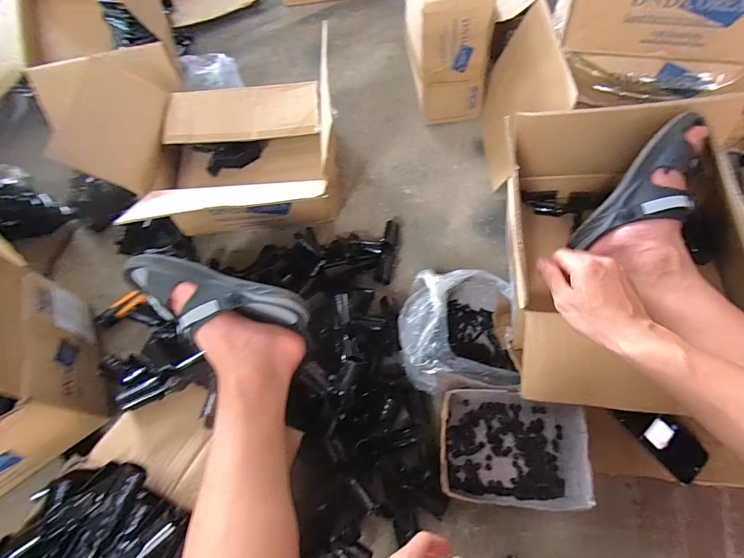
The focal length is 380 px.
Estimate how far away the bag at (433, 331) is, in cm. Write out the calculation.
Edge pixels: (457, 269), (456, 388)
Actual span ~ 20.2 cm
Span in the image = sqrt((457 - 456)**2 + (388 - 269)**2) = 119 px
Depth = focal length * actual span / span in the image = 380 * 20.2 / 119 = 64.5 cm
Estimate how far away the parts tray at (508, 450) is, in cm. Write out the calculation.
Edge pixels: (439, 450), (589, 450)
Actual span ~ 23.2 cm
Span in the image = 589 - 439 = 150 px
Depth = focal length * actual span / span in the image = 380 * 23.2 / 150 = 58.8 cm
